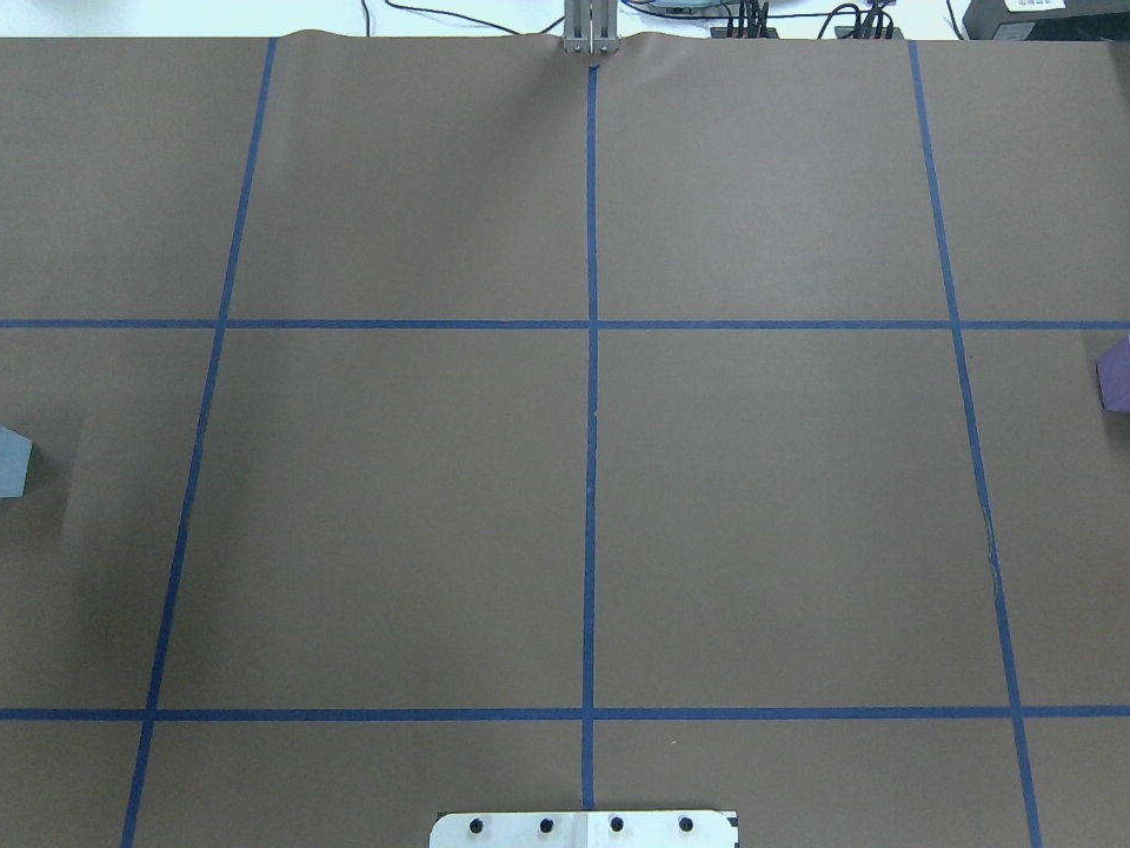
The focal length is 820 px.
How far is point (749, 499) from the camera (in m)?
0.830
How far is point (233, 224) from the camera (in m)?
0.938
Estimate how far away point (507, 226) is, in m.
0.944
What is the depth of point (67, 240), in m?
0.931
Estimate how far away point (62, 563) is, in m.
0.797
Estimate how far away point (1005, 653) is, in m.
0.786
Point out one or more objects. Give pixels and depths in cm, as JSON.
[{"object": "white metal base plate", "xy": [591, 829], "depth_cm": 70.5}]
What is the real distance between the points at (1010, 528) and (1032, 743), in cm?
20.3
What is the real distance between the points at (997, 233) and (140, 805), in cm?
105.5
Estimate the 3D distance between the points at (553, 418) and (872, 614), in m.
0.374
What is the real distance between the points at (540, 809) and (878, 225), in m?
0.721
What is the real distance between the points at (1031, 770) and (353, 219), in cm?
89.9
